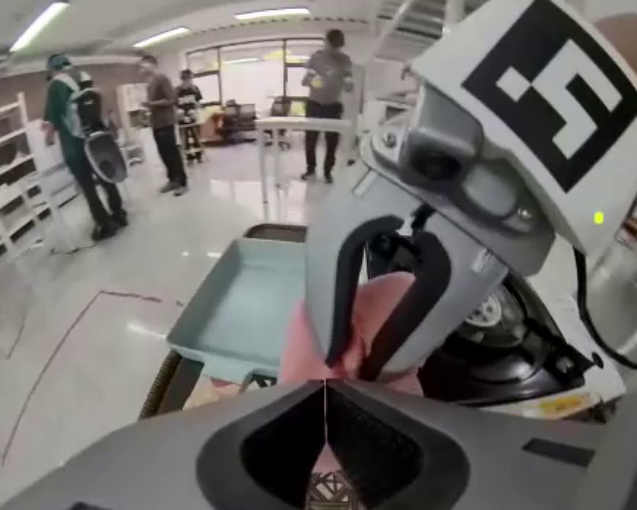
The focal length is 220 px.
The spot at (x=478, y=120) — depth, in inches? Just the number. 2.8
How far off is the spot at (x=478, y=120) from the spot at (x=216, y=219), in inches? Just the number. 79.6
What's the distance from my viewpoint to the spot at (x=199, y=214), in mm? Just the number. 1926
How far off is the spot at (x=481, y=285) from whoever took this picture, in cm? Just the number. 10.7
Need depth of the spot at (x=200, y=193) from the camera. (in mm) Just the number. 2303
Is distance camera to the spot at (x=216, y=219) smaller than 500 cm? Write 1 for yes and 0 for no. 1
